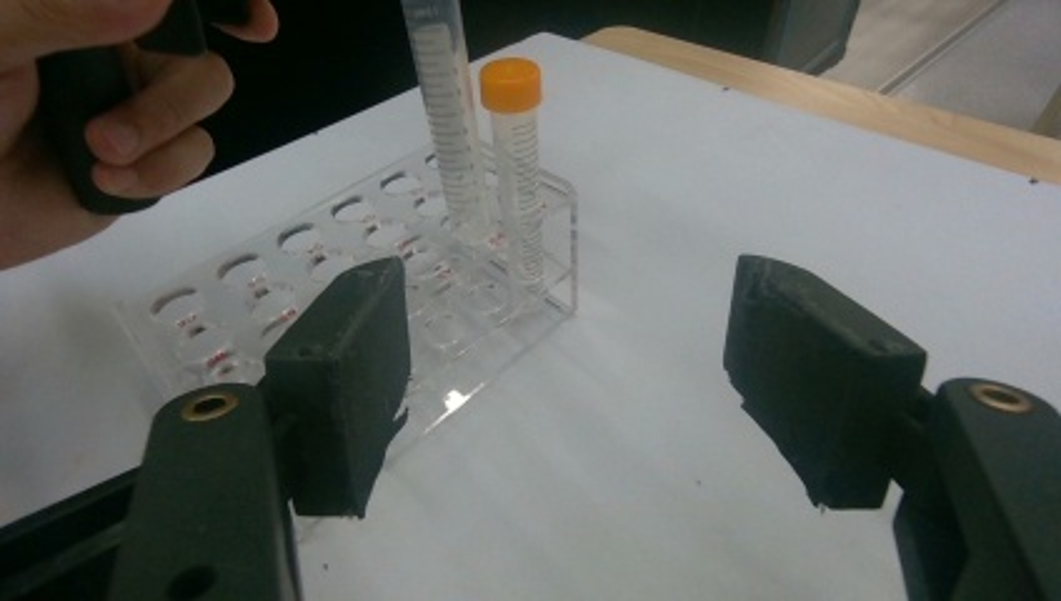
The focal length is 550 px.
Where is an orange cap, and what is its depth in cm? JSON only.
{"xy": [509, 76], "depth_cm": 17.8}
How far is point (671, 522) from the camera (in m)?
0.192
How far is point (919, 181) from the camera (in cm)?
31.6
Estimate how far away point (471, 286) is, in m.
0.206
